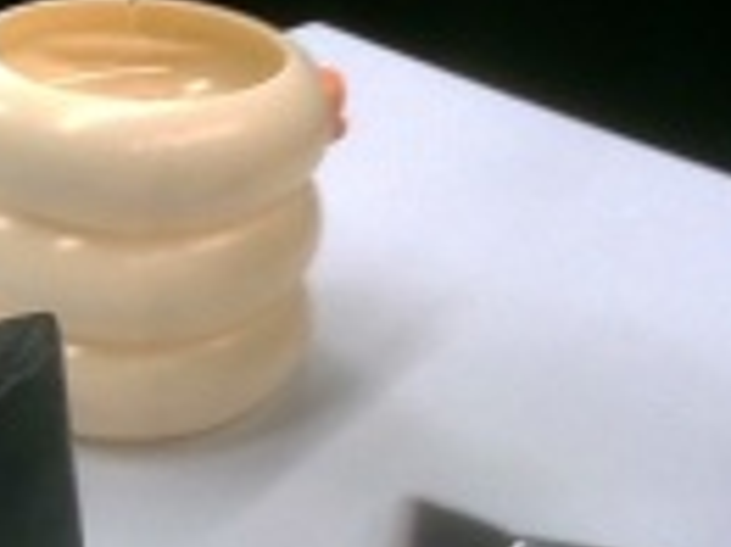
Compute the depth difference, the spot at pixel (454,320) minus the spot at pixel (136,360).
Roughly 9.6 centimetres.
The spot at pixel (136,360) to the spot at pixel (253,198), how far?
Roughly 5.3 centimetres.
Is the spot at pixel (8,64) nearer the camera than the spot at pixel (371,281), or is it the reverse?
The spot at pixel (8,64).
